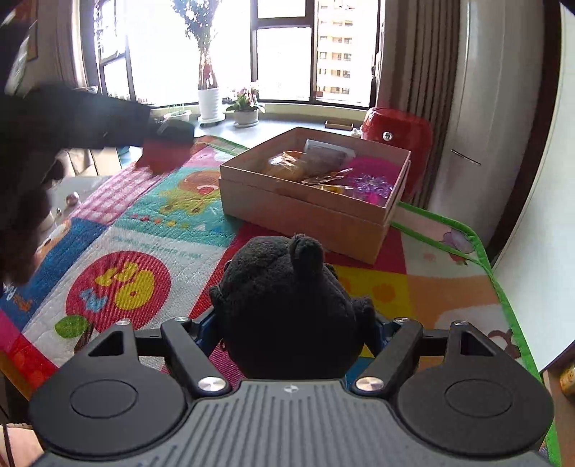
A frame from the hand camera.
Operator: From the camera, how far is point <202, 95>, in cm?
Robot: Estimated at 246cm.
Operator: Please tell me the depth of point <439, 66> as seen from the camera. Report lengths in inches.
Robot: Roughly 31in.
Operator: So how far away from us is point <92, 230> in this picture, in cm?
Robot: That's 31cm.
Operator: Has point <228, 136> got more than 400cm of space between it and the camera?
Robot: No
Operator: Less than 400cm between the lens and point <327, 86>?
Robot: Yes
